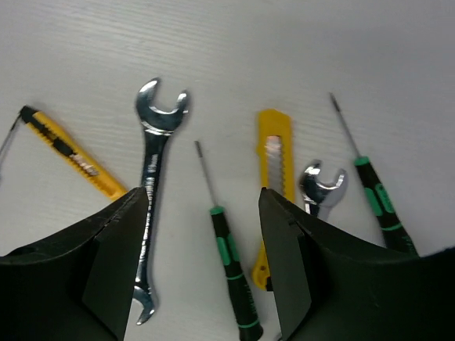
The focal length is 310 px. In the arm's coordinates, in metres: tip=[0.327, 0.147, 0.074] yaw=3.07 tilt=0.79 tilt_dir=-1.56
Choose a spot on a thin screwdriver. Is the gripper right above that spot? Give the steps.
Thin screwdriver: at (226, 258)
Going straight down, the gripper lands at: (211, 174)
Error right in the picture ≈ 0.011 m
Error up in the picture ≈ -0.057 m
Picture right, in the arm's axes = (cos(yaw), sin(yaw)) = (cos(3.07), sin(3.07)) = (-0.997, 0.072)
Picture up, in the arm's axes = (-sin(yaw), cos(yaw)) = (-0.072, -0.997)
Move = error right × picture right + error up × picture up = 0.011 × (-0.997, 0.072) + (-0.057) × (-0.072, -0.997) = (-0.007, 0.058) m
Goal = tip + move = (0.327, 0.147) + (-0.007, 0.058) = (0.320, 0.205) m
Distance to move = √((-0.007)² + 0.058²) = 0.058 m
Lined up (within 0.02 m)? 0.058 ≥ 0.02, so no
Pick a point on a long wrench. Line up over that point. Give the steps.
Long wrench: at (153, 154)
Going straight down, the gripper lands at: (211, 174)
Error right in the picture ≈ -0.040 m
Error up in the picture ≈ 0.015 m
Picture right, in the arm's axes = (cos(yaw), sin(yaw)) = (cos(3.07), sin(3.07)) = (-0.997, 0.072)
Picture up, in the arm's axes = (-sin(yaw), cos(yaw)) = (-0.072, -0.997)
Move = error right × picture right + error up × picture up = -0.040 × (-0.997, 0.072) + 0.015 × (-0.072, -0.997) = (0.039, -0.018) m
Goal = tip + move = (0.327, 0.147) + (0.039, -0.018) = (0.366, 0.129) m
Distance to move = √(0.039² + (-0.018)²) = 0.043 m
Lined up to begin with (within 0.02 m)? 0.043 ≥ 0.02, so no
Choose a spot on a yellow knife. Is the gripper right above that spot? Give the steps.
Yellow knife: at (273, 161)
Going straight down, the gripper lands at: (211, 174)
Error right in the picture ≈ 0.043 m
Error up in the picture ≈ 0.010 m
Picture right, in the arm's axes = (cos(yaw), sin(yaw)) = (cos(3.07), sin(3.07)) = (-0.997, 0.072)
Picture up, in the arm's axes = (-sin(yaw), cos(yaw)) = (-0.072, -0.997)
Move = error right × picture right + error up × picture up = 0.043 × (-0.997, 0.072) + 0.010 × (-0.072, -0.997) = (-0.044, -0.007) m
Goal = tip + move = (0.327, 0.147) + (-0.044, -0.007) = (0.283, 0.140) m
Distance to move = √((-0.044)² + (-0.007)²) = 0.045 m
Lined up (within 0.02 m)? 0.045 ≥ 0.02, so no
